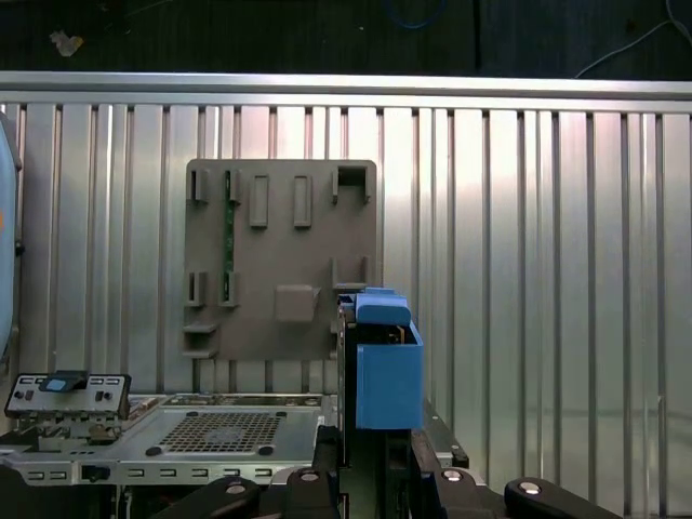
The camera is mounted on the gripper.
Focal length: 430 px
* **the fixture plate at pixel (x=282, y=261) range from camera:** 0.459 meters
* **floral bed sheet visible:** no
